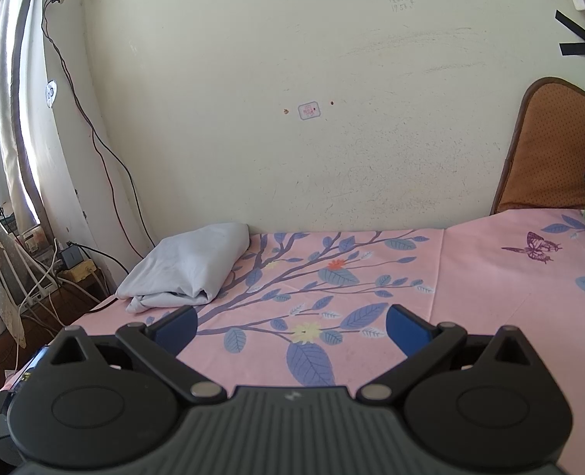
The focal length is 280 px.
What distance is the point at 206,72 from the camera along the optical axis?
44.7 cm

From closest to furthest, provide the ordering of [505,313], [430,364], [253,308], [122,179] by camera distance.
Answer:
[430,364], [505,313], [253,308], [122,179]

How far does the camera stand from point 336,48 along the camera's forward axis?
1.136 feet

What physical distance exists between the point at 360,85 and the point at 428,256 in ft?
0.815

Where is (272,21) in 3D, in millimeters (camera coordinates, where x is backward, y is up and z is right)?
(-360, 339, -31)

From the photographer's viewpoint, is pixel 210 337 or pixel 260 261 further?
pixel 260 261

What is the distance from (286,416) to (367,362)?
0.174 metres

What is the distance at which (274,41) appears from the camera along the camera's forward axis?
37.5cm

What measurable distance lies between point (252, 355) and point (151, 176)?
21.24 inches

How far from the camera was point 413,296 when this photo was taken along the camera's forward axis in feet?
0.863

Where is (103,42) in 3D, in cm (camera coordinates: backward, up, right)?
(-50.7, 51.9, -49.8)

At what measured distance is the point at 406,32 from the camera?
0.968 ft

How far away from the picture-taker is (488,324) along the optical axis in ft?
0.612

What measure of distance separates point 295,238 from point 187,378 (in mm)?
431

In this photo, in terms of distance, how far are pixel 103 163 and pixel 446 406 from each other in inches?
32.07

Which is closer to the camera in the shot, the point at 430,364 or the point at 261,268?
the point at 430,364

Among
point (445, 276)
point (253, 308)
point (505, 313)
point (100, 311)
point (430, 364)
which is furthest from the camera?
point (100, 311)

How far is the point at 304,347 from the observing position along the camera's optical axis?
24.4 cm

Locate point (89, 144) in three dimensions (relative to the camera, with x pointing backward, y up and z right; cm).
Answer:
(-59.0, 24.4, -52.9)

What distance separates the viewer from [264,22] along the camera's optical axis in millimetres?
365

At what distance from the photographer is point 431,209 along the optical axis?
1.281ft

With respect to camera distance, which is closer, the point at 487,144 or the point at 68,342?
the point at 68,342

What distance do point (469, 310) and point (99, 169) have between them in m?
0.810
